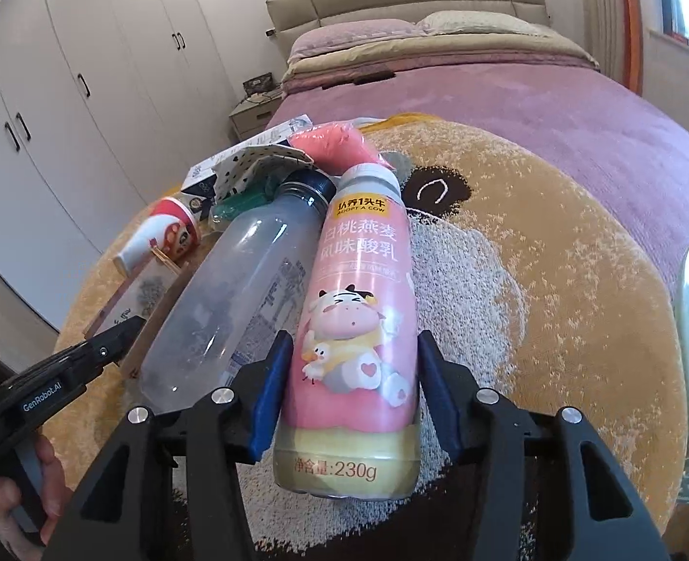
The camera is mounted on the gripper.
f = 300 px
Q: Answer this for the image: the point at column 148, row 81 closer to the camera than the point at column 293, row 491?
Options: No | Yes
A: No
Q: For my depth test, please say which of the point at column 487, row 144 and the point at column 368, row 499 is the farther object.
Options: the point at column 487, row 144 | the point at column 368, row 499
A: the point at column 487, row 144
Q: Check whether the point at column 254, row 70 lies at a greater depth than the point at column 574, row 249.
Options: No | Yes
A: Yes
